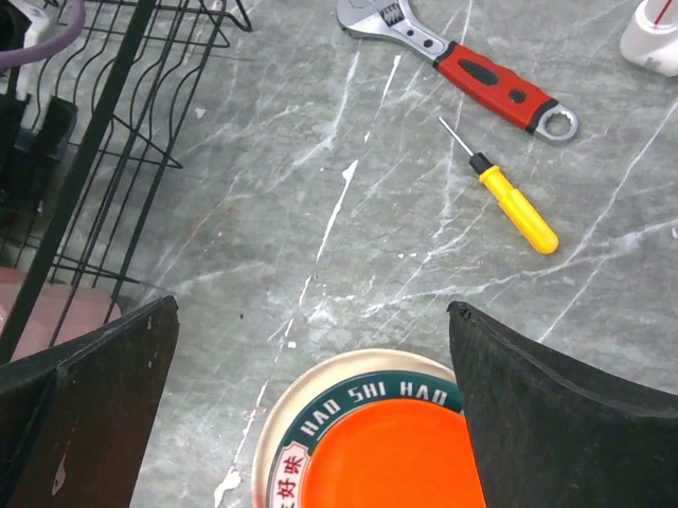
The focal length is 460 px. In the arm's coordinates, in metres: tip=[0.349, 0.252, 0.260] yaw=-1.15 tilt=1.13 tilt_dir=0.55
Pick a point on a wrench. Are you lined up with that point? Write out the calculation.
Wrench: at (463, 64)
Spot straight below the gripper: (402, 344)
Gap right in the image: about 0.066 m
Gap up in the image: about 0.238 m
Image right, in the arm's axes = (cos(yaw), sin(yaw)) = (cos(-1.15), sin(-1.15)) = (0.408, -0.913)
Image up, in the arm's axes = (-sin(yaw), cos(yaw)) = (0.913, 0.408)
Move = gap right * image right + gap up * image up = 0.066 * (0.408, -0.913) + 0.238 * (0.913, 0.408) = (0.244, 0.037) m
Target = tip + move = (0.349, 0.252) + (0.244, 0.037) = (0.593, 0.289) m
Distance to move = sqrt(0.244^2 + 0.037^2) = 0.247 m
Lined up (within 0.02 m)? 0.247 >= 0.02, so no
